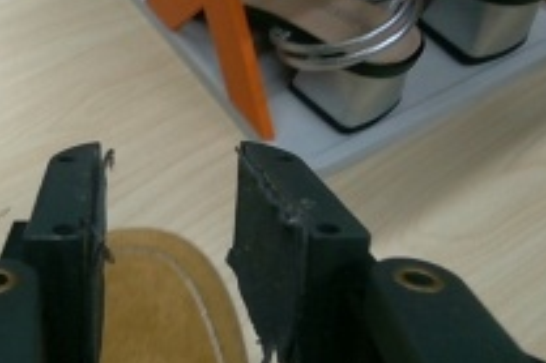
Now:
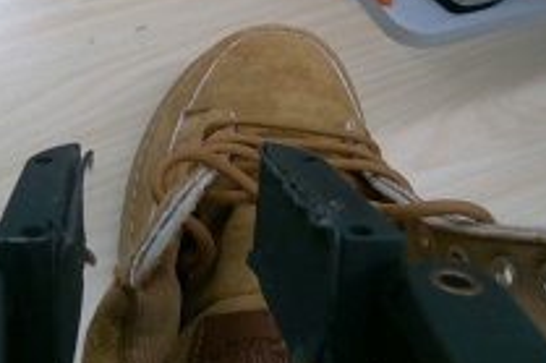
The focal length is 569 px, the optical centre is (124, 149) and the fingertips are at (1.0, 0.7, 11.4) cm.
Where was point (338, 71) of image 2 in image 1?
[195, 296]
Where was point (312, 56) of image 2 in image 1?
[164, 284]
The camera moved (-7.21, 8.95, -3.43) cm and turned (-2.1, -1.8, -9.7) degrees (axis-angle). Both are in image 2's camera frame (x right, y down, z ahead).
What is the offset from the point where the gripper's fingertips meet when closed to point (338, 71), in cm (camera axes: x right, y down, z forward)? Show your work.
Same point in image 1: (195, 296)
Lens distortion: small
With the camera's turn undone = (195, 296) rotated by (2.1, 1.8, 9.7) degrees = (188, 286)
Parallax in y = 286 - 71 = 215 px
Pixels from centre = 286 - 149 = 137 px
Depth = (focal length · move down - pixels from centre · move ahead) / parallax = (569 · 8.95 - 137 · (-3.43)) / 215 = (5092.55 - (-469.91)) / 215 = 5562.46 / 215 = 25.9 cm
Right of the camera = (x - centre x) · depth / focal length = (338 - 124) · 25.9 / 569 = 9.7 cm
Down from the camera = (y - centre y) · depth / focal length = (71 - 149) · 25.9 / 569 = -3.6 cm
Offset = (right, down, depth) - fingertips = (9.7, -3.6, 25.9) - (1.0, 0.7, 11.4) = (8.7, -4.3, 14.5) cm
Would closing now pinch that exact spot? no
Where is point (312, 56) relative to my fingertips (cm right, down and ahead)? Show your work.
Same point in image 1: (164, 284)
Lens distortion: small
With the camera's turn undone = (164, 284) rotated by (2.1, 1.8, 9.7) degrees = (160, 269)
Parallax in y = 269 - 56 = 213 px
Pixels from centre = 269 - 149 = 120 px
Depth = (focal length · move down - pixels from centre · move ahead) / parallax = (569 · 8.95 - 120 · (-3.43)) / 213 = (5092.55 - (-411.6)) / 213 = 5504.15 / 213 = 25.8 cm
Right of the camera = (x - centre x) · depth / focal length = (312 - 124) · 25.8 / 569 = 8.5 cm
Down from the camera = (y - centre y) · depth / focal length = (56 - 149) · 25.8 / 569 = -4.2 cm
Offset = (right, down, depth) - fingertips = (8.5, -4.2, 25.8) - (1.0, 0.7, 11.4) = (7.5, -4.9, 14.4) cm
Would closing now pinch that exact spot? no
